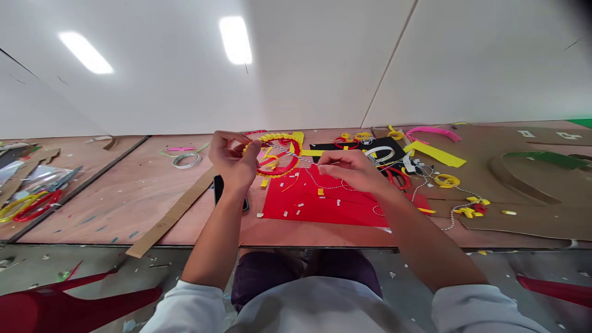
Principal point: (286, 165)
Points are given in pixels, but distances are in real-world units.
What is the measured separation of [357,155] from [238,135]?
0.19 meters

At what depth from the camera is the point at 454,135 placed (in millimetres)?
542

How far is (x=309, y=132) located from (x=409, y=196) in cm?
45.8

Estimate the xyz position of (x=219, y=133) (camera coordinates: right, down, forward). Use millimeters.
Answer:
(-98, -63, 215)

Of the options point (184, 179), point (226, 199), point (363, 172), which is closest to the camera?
point (363, 172)

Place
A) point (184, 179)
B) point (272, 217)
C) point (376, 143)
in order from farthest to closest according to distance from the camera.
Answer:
1. point (376, 143)
2. point (184, 179)
3. point (272, 217)

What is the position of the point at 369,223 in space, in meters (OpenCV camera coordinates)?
(0.193, 0.180, 0.342)

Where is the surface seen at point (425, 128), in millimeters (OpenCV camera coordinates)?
(565, -201, 594)

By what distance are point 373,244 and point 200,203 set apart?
432 millimetres

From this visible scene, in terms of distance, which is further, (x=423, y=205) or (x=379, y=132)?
(x=379, y=132)

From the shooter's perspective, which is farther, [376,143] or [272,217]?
[376,143]

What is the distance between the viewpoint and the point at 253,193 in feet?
1.36

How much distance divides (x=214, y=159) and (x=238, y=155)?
0.152ft

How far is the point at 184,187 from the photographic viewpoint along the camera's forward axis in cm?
44.9

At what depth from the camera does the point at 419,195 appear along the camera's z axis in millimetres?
383

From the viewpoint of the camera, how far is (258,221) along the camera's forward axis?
0.35 meters

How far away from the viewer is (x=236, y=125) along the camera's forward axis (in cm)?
64.9

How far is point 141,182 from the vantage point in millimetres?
480

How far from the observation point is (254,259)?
589 millimetres

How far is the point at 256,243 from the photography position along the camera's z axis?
1.043ft

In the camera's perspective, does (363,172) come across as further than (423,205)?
No

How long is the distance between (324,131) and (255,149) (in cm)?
48.5

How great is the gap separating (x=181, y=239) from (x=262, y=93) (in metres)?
0.61
